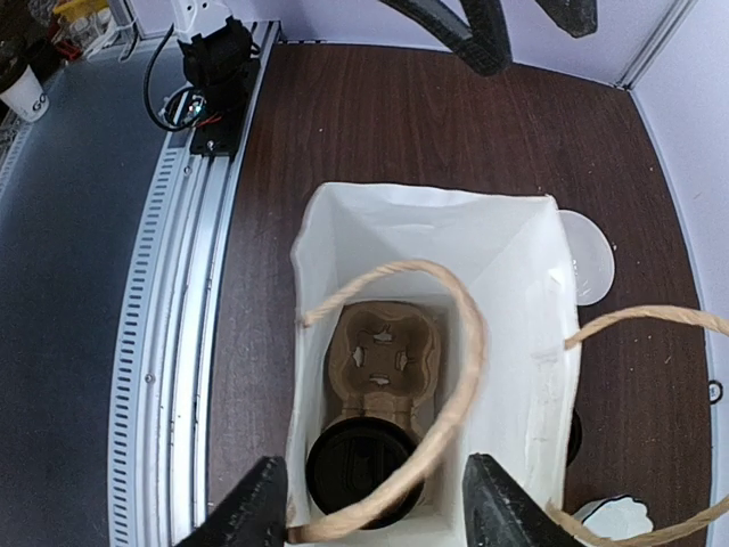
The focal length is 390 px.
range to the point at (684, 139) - 51cm
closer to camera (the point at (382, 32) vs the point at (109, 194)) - the point at (109, 194)
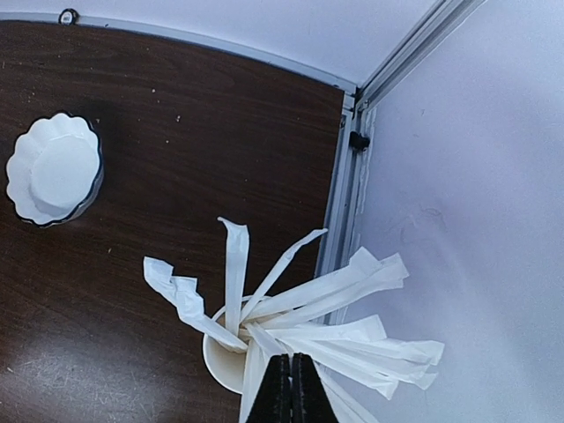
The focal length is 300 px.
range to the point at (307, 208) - 38cm
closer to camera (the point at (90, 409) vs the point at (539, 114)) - the point at (539, 114)
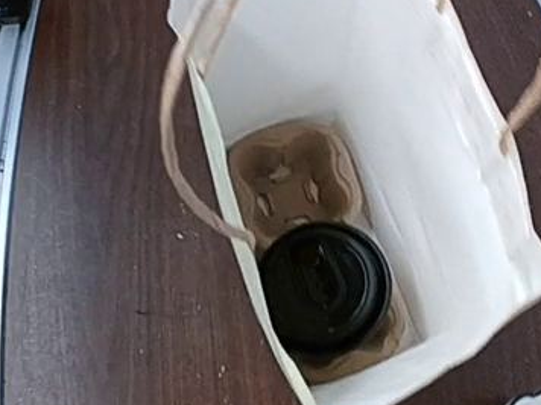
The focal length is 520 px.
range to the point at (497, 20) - 64cm
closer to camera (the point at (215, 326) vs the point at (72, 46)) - the point at (215, 326)
